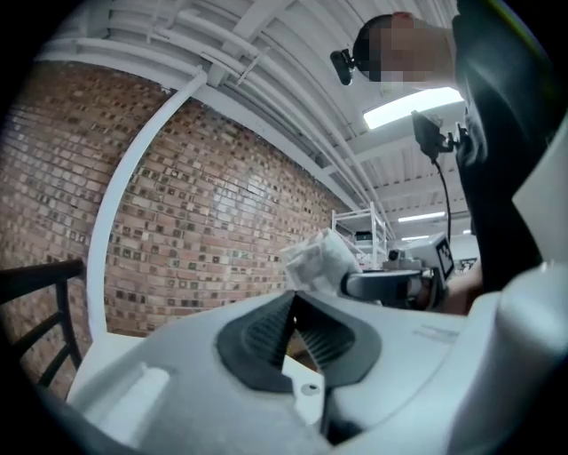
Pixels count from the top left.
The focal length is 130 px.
### checking depth order, the point at x=280, y=109 or the point at x=351, y=162 nearer the camera?
The point at x=280, y=109.

### Range to the point at x=259, y=150 (centimetres)?
119.2 centimeters.

### As seen in the photo, which lies farther from the camera: the point at x=315, y=178 or the point at x=249, y=143?
The point at x=315, y=178.

### Does the camera see the point at x=231, y=151 at a greater distance than the point at x=281, y=146? (yes/no)
No.

### What's the as-the-crow-flies distance from the point at x=249, y=143 to the point at x=315, y=178 (centimetres)?
103.6 centimeters.

### The point at x=231, y=151 is how far from the point at x=281, y=146 (centimetres)?
65.0 centimeters.

